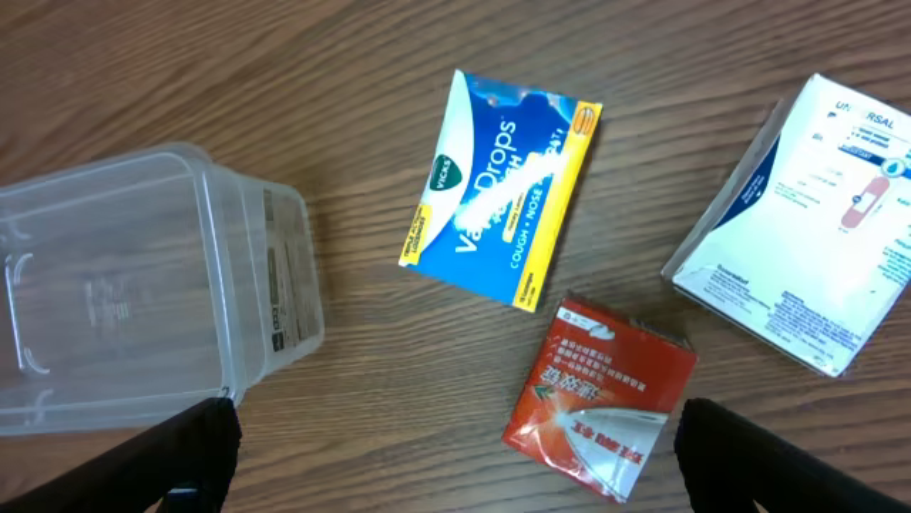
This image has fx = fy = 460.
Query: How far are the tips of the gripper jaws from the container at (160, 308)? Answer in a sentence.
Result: From the fingertips, the distance to the container at (160, 308) comes to 33.7 centimeters.
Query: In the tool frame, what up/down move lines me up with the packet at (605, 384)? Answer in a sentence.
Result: The gripper's vertical error to the packet at (605, 384), expressed in its own frame, is 8.6 centimeters down.
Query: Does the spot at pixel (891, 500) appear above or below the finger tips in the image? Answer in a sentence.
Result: In the image, the spot at pixel (891, 500) is below the finger tips.
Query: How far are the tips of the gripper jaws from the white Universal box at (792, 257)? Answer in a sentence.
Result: From the fingertips, the distance to the white Universal box at (792, 257) comes to 19.0 centimeters.
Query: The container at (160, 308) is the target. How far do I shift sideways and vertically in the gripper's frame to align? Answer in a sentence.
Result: In the tool frame, pointing the fingers straight at the container at (160, 308) calls for a shift of 22.3 centimeters left and 11.1 centimeters down.
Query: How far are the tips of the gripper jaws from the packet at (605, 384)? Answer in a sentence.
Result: From the fingertips, the distance to the packet at (605, 384) comes to 16.3 centimeters.
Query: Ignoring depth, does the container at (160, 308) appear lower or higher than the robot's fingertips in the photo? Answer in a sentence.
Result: In the photo, the container at (160, 308) appears higher than the robot's fingertips.
